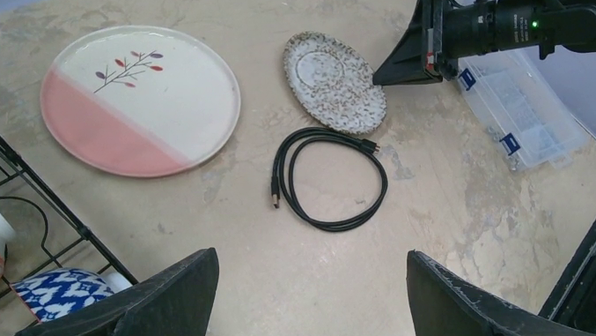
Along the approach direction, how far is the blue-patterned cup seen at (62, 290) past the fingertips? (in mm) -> Still 39 millimetres.
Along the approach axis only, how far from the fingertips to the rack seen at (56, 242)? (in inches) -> 5.0 inches.
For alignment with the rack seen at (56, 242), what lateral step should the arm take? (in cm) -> From here, 25.4 centimetres left.
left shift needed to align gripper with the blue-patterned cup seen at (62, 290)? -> yes
